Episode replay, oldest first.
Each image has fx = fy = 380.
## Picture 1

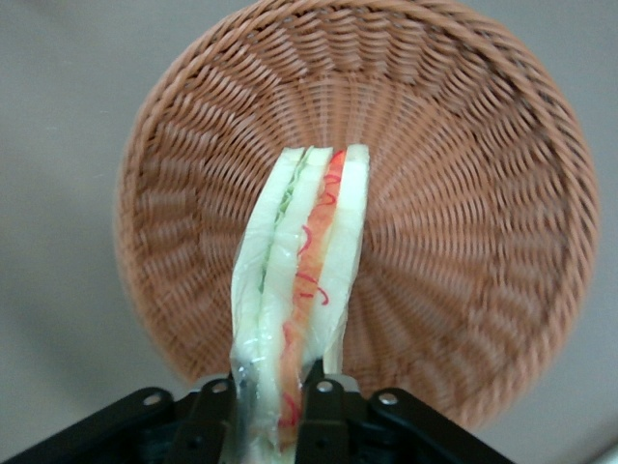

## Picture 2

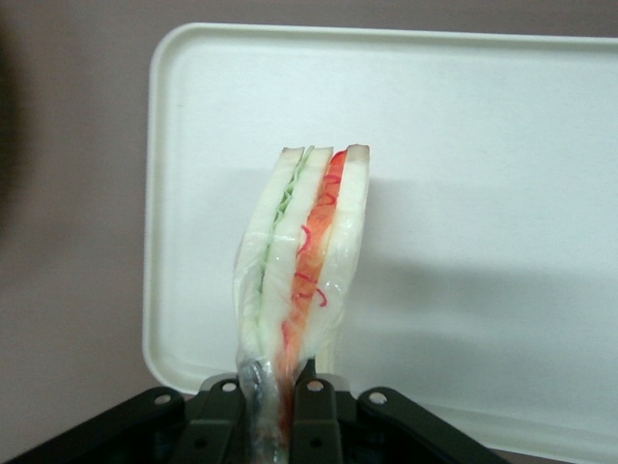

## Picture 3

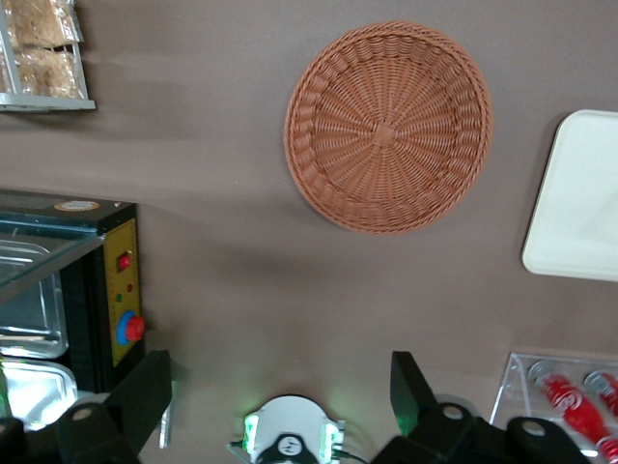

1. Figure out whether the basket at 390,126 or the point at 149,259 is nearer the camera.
The basket at 390,126.
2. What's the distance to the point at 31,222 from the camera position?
0.525 meters.
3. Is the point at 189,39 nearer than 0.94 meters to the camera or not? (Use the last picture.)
Yep.
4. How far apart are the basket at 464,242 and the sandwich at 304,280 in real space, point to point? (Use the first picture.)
0.149 meters.
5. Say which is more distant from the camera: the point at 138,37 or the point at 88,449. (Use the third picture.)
The point at 138,37.
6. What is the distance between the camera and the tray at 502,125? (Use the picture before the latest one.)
0.237 meters.
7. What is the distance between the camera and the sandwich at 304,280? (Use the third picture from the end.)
0.151 meters.
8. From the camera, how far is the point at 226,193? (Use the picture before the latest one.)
0.271 meters.
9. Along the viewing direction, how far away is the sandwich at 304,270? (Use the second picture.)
0.137 meters.
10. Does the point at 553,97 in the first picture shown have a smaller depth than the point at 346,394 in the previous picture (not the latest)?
Nope.
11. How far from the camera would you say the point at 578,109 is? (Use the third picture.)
0.560 meters.
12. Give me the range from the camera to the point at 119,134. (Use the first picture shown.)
0.291 meters.
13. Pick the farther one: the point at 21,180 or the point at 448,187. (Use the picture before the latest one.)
The point at 21,180.
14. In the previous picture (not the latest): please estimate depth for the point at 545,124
0.233 meters.
